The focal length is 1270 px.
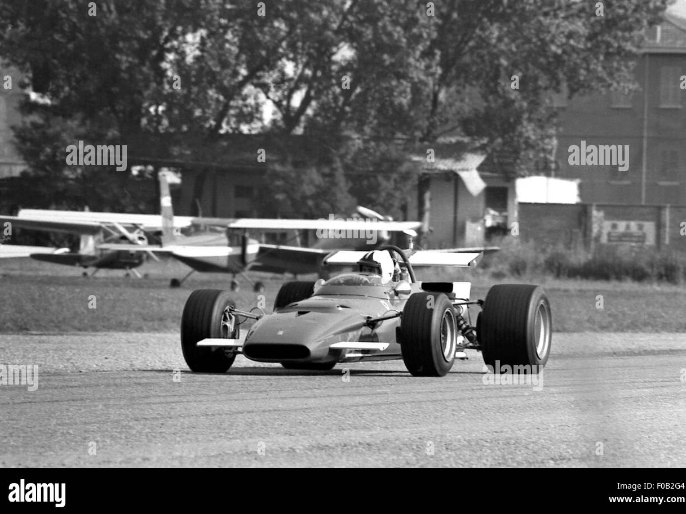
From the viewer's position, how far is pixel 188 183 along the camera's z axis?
4261 cm

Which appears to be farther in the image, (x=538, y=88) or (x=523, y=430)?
(x=538, y=88)

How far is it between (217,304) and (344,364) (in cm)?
238

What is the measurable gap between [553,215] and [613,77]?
6853mm

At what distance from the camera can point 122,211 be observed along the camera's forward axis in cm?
4168

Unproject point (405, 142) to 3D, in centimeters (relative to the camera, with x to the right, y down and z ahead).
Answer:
(210, -384, 4280)

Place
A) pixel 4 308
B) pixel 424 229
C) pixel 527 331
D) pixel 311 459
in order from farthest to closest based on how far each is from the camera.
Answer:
pixel 424 229, pixel 4 308, pixel 527 331, pixel 311 459

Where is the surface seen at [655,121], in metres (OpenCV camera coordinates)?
(11.14, -4.84, 45.34)

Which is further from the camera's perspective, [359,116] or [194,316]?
[359,116]

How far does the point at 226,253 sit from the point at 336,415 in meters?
25.9

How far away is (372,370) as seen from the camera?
14.1 meters

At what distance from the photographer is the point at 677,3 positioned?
10420mm

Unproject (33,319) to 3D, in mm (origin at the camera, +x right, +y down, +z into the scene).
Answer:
(-5347, 1081, 22032)

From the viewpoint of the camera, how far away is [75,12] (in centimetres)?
4236

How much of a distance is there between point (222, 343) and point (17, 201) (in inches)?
1262

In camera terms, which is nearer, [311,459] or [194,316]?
[311,459]

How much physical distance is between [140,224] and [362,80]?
1007 cm

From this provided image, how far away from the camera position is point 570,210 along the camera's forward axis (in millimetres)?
41384

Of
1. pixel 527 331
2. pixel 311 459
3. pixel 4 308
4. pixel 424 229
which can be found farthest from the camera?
pixel 424 229

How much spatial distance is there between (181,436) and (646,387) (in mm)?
5252

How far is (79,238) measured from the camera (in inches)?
1571

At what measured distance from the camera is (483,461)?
7.55 m

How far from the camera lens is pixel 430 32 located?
138ft
